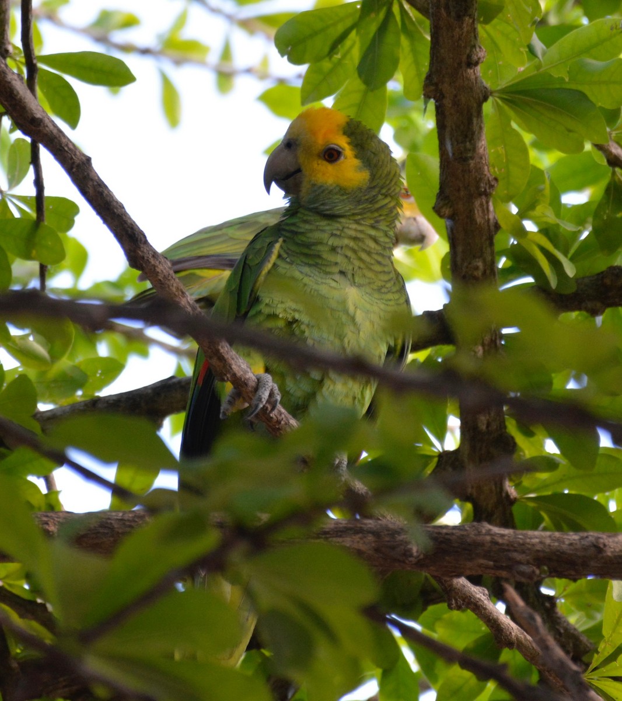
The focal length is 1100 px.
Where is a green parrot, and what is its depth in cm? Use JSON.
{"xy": [315, 273], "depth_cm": 53.9}
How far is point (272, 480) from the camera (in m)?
0.278
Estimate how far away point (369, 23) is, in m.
0.499
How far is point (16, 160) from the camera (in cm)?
50.2
